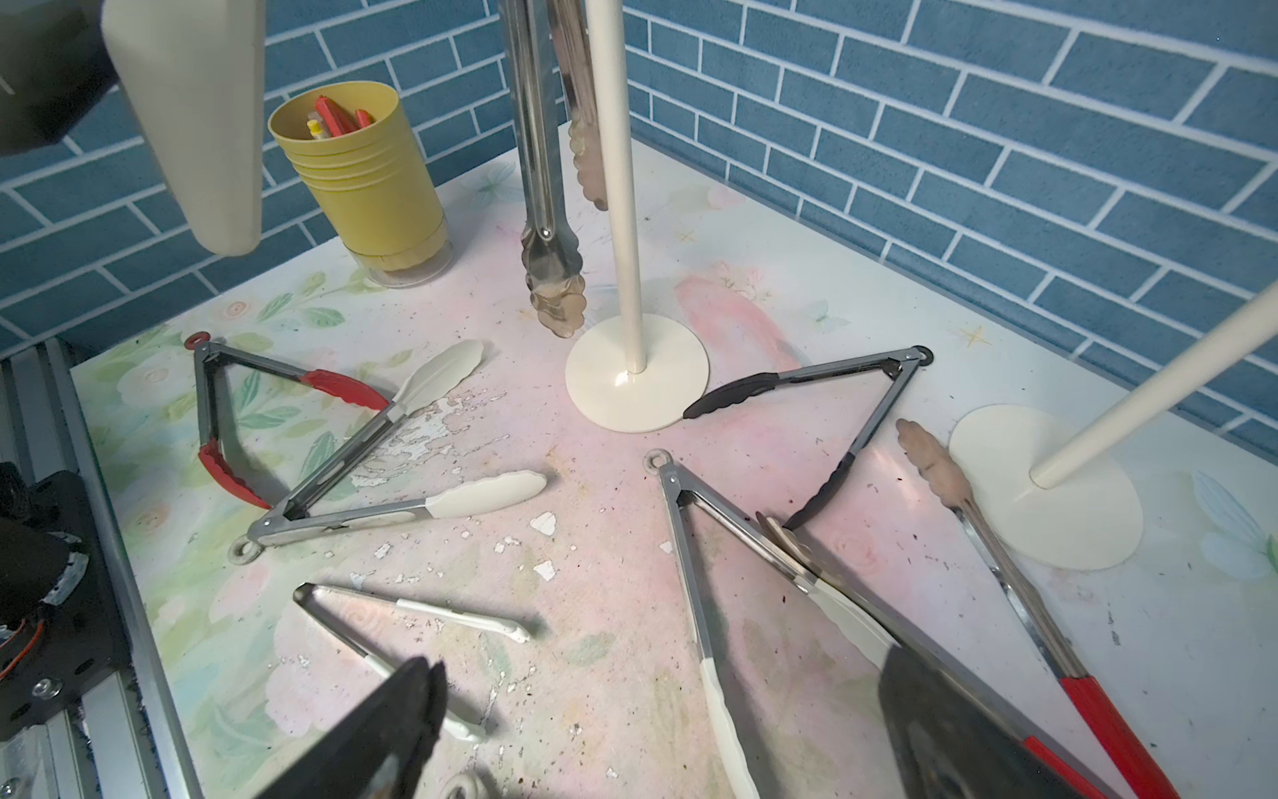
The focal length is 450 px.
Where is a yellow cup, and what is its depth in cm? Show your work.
Pixel: (366, 176)
Endpoints: (324, 213), (418, 150)
Size in pixels = √((418 − 324)² + (213 − 150)²) = 113 px
Actual size ≈ 11.0 cm
Depth = focal length × actual size ÷ size in pixels = 450 × 11.0 ÷ 113 = 43.8 cm
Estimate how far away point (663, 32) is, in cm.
60.3
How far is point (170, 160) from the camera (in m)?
0.155
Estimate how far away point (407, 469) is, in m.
0.395
